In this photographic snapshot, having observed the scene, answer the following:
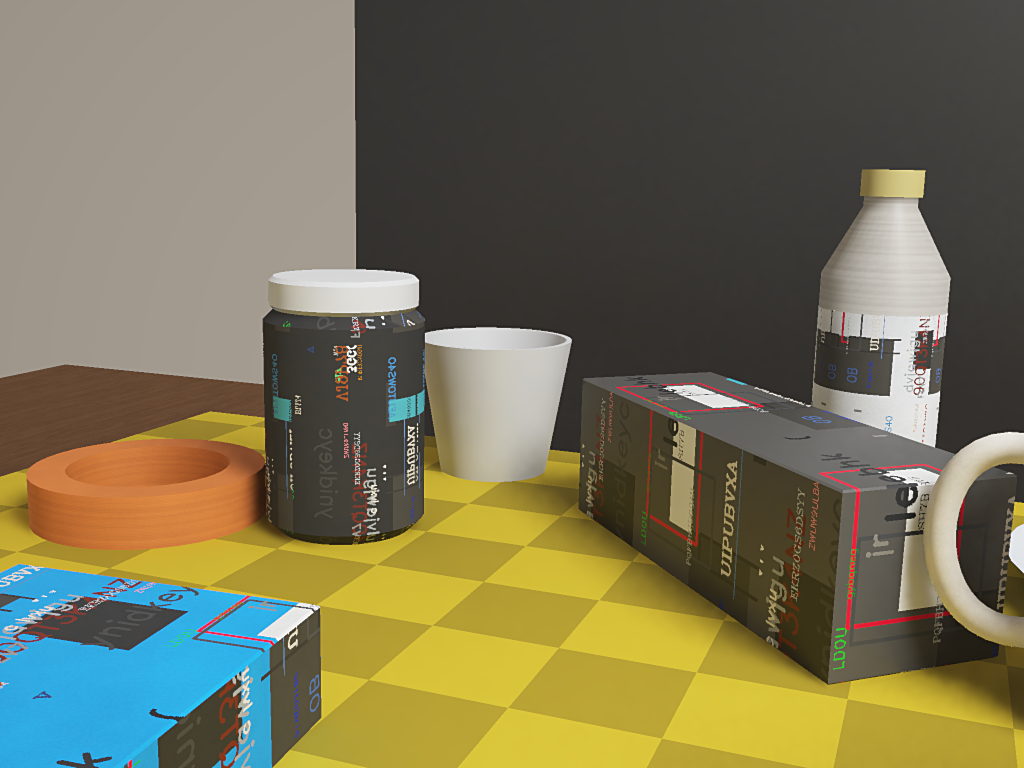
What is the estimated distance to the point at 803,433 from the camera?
446mm

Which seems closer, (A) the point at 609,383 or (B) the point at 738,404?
(B) the point at 738,404

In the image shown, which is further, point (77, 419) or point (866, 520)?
point (77, 419)

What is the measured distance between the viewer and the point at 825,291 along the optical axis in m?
0.568

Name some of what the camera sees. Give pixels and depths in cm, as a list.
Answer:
- bottle (884, 314): 54.5 cm
- cup (494, 399): 60.1 cm

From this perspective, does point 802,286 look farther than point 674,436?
Yes

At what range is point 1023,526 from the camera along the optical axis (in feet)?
1.667

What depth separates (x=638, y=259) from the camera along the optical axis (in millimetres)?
887

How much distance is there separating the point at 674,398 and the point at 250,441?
30.2 cm

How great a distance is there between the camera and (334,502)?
499 mm

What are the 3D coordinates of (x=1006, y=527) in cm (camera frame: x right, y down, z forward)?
(17.3, 5.0, 39.3)

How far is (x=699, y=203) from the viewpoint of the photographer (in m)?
0.862

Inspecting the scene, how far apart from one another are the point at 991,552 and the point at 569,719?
162 millimetres

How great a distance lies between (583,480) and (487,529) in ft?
0.189

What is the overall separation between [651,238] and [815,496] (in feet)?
1.716

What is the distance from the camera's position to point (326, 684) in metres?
0.372

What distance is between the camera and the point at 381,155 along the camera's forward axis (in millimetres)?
952

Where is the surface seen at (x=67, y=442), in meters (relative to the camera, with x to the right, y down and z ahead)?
(-1.778, 0.234, 4.511)
